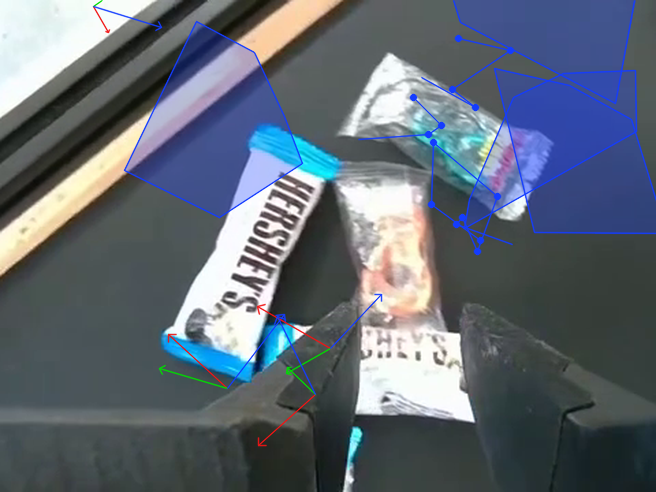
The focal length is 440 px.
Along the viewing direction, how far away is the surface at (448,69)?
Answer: 7.0 in.
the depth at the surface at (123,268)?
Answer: 6.9 in.
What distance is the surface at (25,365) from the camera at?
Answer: 6.8 in.
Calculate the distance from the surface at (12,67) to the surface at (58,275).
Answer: 3.1 in.
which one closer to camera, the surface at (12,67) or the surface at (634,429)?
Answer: The surface at (634,429).
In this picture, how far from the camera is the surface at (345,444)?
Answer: 3.2 in.
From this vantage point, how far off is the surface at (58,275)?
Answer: 6.9 in.
